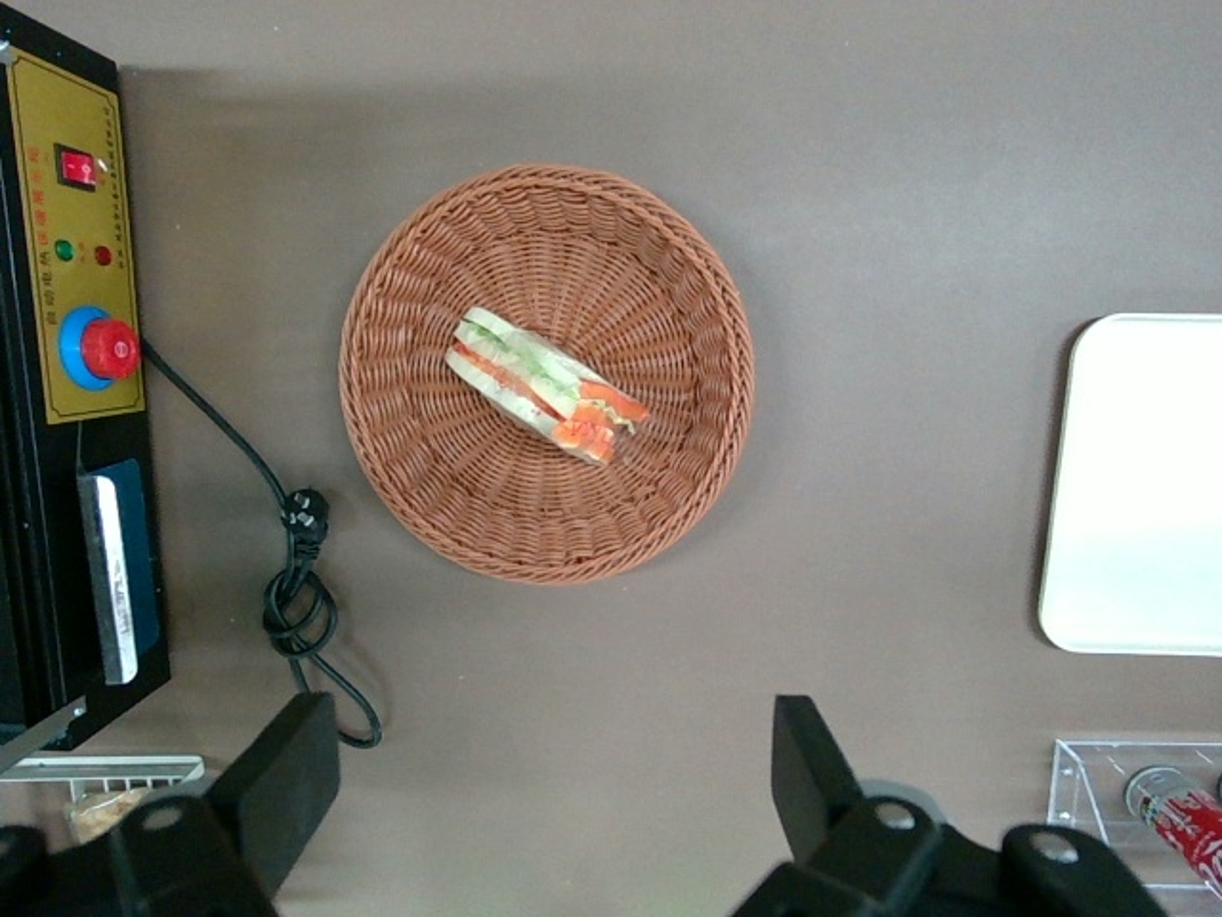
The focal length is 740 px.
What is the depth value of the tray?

56.8 cm.

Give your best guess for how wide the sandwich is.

5.0 cm.

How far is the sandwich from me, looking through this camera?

45.8 cm.

